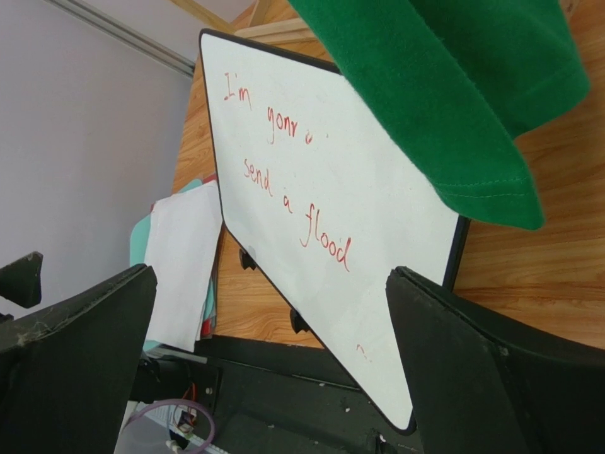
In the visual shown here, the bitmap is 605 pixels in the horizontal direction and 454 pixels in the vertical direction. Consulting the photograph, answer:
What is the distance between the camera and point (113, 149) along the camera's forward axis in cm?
94.1

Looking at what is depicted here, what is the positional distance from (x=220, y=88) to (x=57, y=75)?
2.031 feet

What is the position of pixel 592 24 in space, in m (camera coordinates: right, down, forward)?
(0.244, -0.171, 0.362)

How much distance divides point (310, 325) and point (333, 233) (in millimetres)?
157

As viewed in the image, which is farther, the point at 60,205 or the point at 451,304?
the point at 60,205

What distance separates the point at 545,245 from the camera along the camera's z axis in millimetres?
346

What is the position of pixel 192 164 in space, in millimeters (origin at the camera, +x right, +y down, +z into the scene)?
(-250, -142, 900)

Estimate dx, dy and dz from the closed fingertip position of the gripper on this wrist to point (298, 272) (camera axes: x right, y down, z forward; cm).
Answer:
(0.8, 3.4, 30.9)

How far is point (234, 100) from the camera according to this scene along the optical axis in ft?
1.534

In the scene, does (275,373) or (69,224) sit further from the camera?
(69,224)

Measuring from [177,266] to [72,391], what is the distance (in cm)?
70.0

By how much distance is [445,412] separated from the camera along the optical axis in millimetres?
101

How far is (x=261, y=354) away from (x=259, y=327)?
0.037m

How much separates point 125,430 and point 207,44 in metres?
0.763

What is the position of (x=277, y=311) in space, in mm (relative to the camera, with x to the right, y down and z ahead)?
(-36, 117, 563)

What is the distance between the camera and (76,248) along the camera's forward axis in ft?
2.812

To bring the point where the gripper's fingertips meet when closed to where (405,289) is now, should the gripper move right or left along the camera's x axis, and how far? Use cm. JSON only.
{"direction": "right", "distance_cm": 4.5}

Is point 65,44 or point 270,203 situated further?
point 65,44

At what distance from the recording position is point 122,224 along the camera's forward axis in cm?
93.3

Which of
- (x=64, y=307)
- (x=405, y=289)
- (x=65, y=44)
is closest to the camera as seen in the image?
(x=64, y=307)

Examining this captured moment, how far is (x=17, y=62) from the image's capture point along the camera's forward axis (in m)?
0.820

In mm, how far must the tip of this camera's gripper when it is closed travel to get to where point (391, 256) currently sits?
171

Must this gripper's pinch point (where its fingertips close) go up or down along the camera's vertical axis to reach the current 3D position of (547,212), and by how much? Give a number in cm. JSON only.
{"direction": "up", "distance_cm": 2.8}

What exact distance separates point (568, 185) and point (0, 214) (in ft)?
3.033

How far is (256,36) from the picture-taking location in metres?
0.751

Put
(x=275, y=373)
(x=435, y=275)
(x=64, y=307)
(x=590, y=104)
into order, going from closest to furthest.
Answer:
(x=64, y=307) → (x=435, y=275) → (x=590, y=104) → (x=275, y=373)

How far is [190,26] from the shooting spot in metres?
0.968
